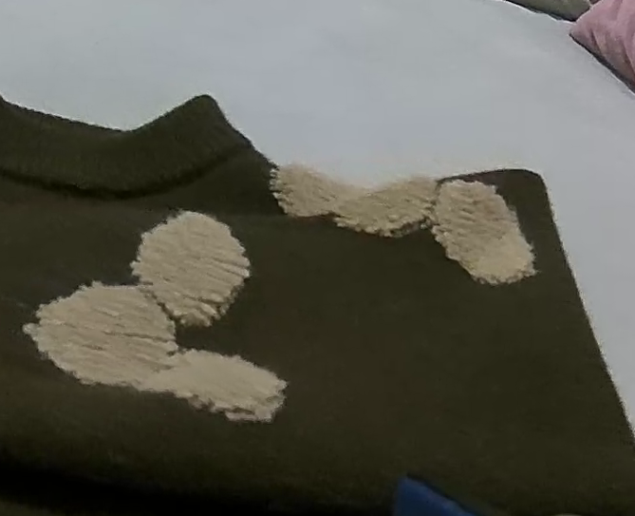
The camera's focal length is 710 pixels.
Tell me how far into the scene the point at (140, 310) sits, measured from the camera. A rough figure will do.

22cm

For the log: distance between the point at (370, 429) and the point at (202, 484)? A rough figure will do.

5cm

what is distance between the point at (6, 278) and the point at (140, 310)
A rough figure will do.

5cm

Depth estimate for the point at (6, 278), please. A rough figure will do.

21cm

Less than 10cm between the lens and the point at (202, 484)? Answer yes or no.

No

